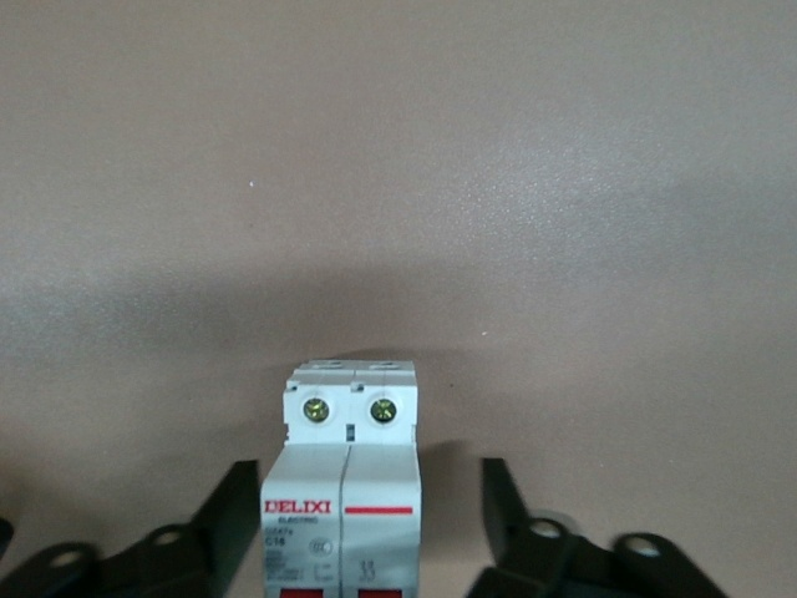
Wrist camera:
> Exercise: find the lateral displacement from the fingertips to the circuit breaker. Reply in plain English.
It's 0.3 cm left.
> distance from camera to the circuit breaker? Reply in plain English.
I'd say 11.0 cm.
